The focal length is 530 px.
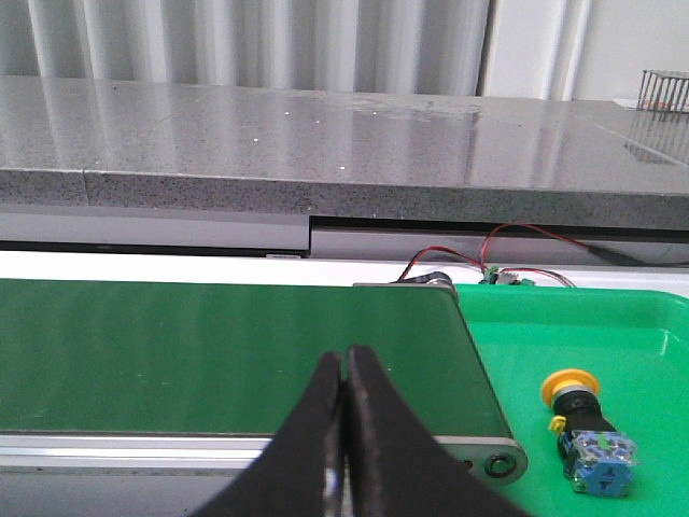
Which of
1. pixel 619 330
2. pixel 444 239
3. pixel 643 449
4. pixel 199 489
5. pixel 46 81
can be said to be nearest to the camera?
pixel 199 489

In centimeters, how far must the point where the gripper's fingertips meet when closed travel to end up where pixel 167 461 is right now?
18.2

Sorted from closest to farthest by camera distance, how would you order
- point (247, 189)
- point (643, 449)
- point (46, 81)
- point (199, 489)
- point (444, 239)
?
point (199, 489) < point (643, 449) < point (247, 189) < point (444, 239) < point (46, 81)

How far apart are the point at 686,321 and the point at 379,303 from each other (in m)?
0.28

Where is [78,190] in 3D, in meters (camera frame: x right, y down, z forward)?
(-0.264, -0.056, 0.537)

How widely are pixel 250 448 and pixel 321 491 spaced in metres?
0.21

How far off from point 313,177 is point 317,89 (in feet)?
1.86

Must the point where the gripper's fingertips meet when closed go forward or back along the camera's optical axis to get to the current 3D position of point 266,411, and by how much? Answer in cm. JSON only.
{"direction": "forward", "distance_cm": 15.9}

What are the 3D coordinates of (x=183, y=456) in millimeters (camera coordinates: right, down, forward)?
(-76, 102, 258)

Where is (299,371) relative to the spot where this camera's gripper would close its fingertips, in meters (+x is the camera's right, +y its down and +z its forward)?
(-0.027, 0.040, 0.190)

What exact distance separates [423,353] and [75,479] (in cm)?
19.8

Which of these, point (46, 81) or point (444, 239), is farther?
point (46, 81)

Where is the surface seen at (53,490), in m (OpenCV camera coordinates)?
(-0.145, 0.123, 0.269)

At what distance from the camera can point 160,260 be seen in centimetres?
56.6

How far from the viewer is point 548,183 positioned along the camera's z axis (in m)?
0.56

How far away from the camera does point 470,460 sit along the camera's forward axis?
26.2 cm

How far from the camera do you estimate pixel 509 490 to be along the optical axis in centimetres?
31.8

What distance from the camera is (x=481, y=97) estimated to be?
41.58 inches

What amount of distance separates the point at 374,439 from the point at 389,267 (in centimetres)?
49.8

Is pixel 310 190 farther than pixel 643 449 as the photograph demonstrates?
Yes

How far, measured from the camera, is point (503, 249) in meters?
0.58

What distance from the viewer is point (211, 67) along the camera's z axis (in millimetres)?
1038

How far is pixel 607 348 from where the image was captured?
450 millimetres

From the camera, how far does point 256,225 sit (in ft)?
1.88

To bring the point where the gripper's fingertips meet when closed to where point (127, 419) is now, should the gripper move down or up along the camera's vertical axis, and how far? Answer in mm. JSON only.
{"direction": "down", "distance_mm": 55}

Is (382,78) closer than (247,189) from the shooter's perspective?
No

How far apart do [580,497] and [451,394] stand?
4.21 inches
